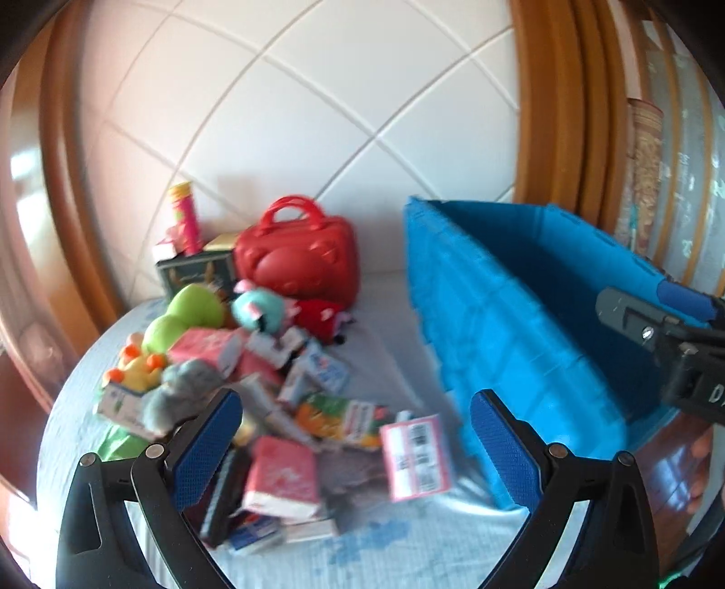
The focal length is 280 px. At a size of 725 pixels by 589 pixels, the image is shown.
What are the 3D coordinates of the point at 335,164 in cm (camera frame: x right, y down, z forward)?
(-6.2, -39.8, 69.5)

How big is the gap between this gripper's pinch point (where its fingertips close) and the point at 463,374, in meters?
0.270

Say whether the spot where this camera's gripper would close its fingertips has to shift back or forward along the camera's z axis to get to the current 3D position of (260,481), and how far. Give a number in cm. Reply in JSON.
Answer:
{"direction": "forward", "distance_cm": 14.7}

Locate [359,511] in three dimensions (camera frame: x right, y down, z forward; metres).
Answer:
(0.001, 0.292, 0.326)

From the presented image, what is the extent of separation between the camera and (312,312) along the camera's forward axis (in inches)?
22.69

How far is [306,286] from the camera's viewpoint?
24.93 inches

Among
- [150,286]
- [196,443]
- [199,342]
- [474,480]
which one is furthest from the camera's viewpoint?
[150,286]

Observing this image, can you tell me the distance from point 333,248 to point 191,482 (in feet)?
1.856

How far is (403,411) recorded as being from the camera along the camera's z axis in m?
0.439

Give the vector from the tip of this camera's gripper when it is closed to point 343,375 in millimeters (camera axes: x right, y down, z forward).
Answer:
(-29, 92, 392)

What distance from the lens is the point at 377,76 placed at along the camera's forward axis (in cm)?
55.4

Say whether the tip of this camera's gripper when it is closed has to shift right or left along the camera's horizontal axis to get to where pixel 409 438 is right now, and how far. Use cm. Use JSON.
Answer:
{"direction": "right", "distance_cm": 7.0}

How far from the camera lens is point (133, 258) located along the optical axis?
29.54 inches

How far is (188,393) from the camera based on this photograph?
0.344 m

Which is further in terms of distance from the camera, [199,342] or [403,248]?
[403,248]

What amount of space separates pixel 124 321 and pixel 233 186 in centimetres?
61.9

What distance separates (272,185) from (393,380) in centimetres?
60.7

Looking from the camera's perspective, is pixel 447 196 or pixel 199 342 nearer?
pixel 199 342

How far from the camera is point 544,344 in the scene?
0.180 meters

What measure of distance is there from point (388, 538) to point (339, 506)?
89mm

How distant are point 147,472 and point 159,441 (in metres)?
0.393

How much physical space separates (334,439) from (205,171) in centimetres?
76.7

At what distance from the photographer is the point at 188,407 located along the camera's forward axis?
34.4 cm

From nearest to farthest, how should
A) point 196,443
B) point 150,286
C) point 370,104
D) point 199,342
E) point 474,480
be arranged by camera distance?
point 196,443 < point 474,480 < point 199,342 < point 370,104 < point 150,286

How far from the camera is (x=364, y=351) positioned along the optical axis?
59.2 cm

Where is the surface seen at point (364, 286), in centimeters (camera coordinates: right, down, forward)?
(2.0, -6.6, 82.7)

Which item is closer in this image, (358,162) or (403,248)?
(358,162)
